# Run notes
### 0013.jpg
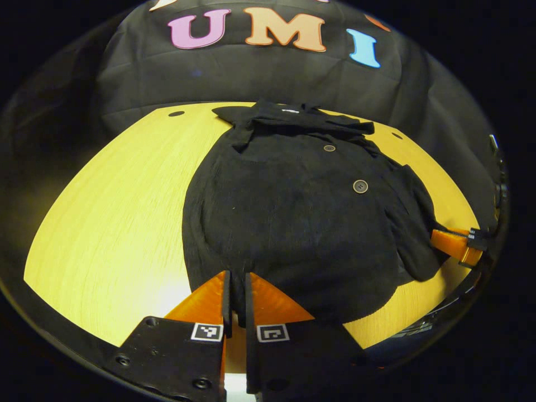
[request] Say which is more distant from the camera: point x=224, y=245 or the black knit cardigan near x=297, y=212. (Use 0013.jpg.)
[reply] black knit cardigan near x=297, y=212
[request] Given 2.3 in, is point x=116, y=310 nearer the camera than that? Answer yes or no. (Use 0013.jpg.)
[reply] no
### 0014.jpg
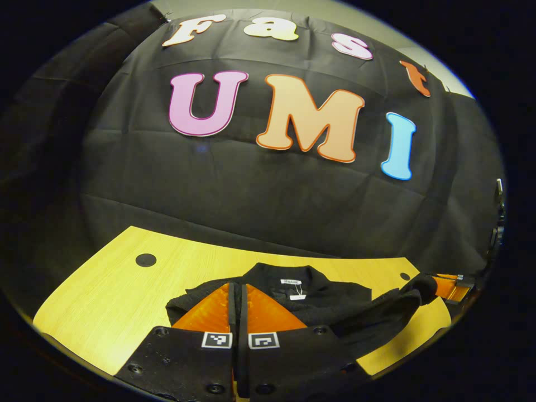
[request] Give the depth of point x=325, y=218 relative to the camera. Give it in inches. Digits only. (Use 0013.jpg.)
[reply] 7.2
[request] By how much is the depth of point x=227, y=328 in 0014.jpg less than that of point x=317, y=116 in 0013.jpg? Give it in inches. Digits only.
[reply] 12.3
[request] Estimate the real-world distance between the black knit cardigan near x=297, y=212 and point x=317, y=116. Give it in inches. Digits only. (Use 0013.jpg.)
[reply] 13.0
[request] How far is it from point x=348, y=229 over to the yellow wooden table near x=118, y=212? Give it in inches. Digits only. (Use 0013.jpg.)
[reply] 10.7
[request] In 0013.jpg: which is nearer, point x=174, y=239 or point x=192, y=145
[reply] point x=174, y=239
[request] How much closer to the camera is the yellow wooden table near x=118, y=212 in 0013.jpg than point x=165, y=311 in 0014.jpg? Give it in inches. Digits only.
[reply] 1.6
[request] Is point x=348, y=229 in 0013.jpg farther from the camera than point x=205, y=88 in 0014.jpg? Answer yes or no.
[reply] no
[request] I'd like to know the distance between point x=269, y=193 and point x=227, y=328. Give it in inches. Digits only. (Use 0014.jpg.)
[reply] 19.8
